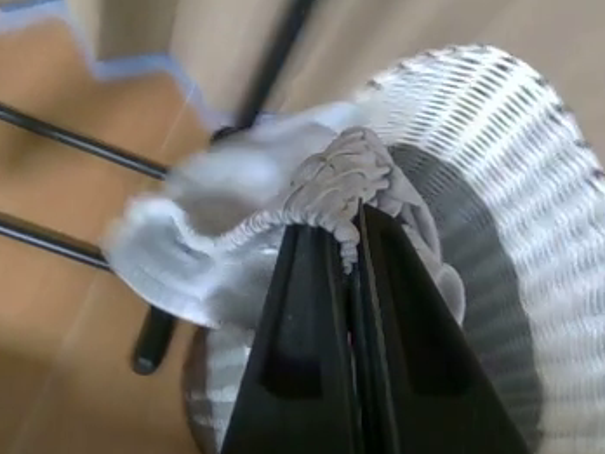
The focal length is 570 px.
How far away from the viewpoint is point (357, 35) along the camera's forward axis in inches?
28.80

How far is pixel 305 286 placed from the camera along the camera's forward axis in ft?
0.310

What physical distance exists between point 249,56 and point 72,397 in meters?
0.507

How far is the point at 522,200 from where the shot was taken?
61.1 cm

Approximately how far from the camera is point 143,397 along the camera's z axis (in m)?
0.733

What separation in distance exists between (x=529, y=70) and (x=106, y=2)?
0.531 meters

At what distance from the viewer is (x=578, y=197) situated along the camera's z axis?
1.797 feet

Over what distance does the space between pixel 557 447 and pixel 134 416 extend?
49.6 centimetres

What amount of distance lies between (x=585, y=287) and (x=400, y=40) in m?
0.373

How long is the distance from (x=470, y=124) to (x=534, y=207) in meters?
0.112

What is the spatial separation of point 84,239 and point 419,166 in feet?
1.490

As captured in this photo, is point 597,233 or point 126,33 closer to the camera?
point 597,233

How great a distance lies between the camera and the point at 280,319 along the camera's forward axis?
0.299ft

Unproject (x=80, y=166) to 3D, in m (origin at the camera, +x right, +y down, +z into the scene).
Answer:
(-0.310, -0.084, 0.800)

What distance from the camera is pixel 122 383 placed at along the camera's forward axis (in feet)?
2.395

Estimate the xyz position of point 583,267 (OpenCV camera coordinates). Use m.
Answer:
(0.265, 0.038, 0.537)

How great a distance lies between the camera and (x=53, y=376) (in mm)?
706

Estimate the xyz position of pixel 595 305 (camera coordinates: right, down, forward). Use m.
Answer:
(0.269, 0.072, 0.520)

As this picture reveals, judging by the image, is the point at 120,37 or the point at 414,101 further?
the point at 120,37

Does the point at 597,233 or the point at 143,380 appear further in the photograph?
the point at 143,380

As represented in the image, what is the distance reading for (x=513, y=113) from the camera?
0.588m
